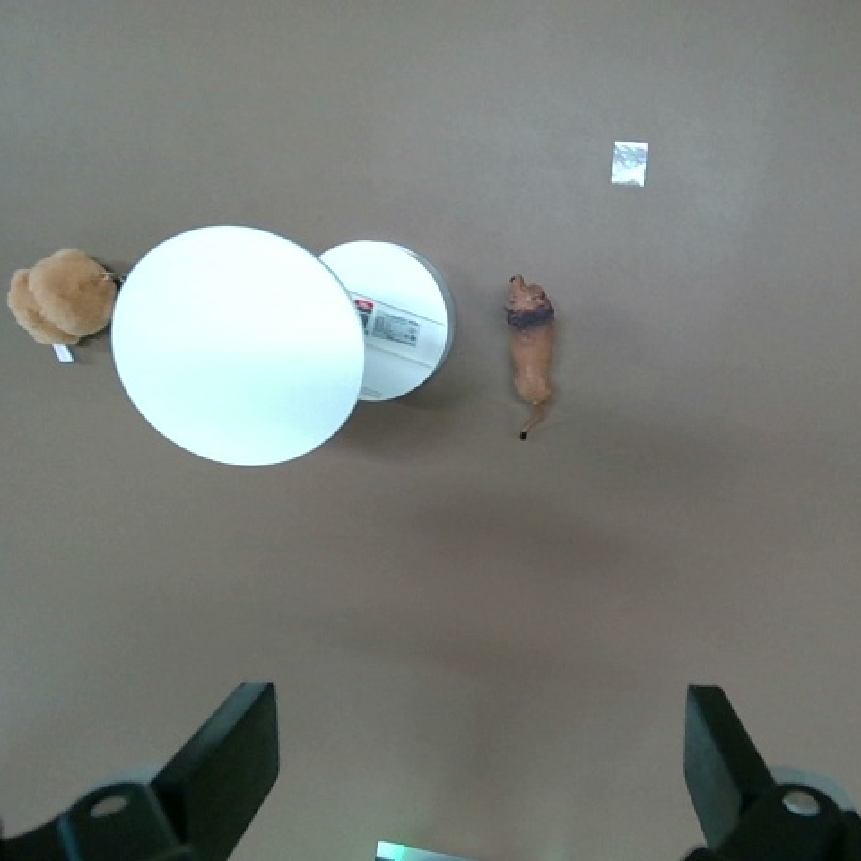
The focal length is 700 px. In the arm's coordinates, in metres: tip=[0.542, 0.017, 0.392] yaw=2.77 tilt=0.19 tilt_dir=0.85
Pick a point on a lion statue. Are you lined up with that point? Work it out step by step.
Lion statue: at (533, 350)
Spot straight below the gripper: (545, 389)
Offset right in the image ≈ -0.007 m
Offset up in the image ≈ 0.033 m
Image right, in the arm's axes = (cos(yaw), sin(yaw)) = (cos(2.77), sin(2.77)) = (-0.932, 0.363)
Image up, in the arm's axes = (-sin(yaw), cos(yaw)) = (-0.363, -0.932)
Move = offset right × image right + offset up × image up = -0.007 × (-0.932, 0.363) + 0.033 × (-0.363, -0.932) = (-0.005, -0.033) m
New position = tip + move = (0.542, 0.017) + (-0.005, -0.033) = (0.537, -0.016) m
Distance to move = √((-0.005)² + (-0.033)²) = 0.033 m
Lined up (within 0.02 m)? 0.033 ≥ 0.02, so no
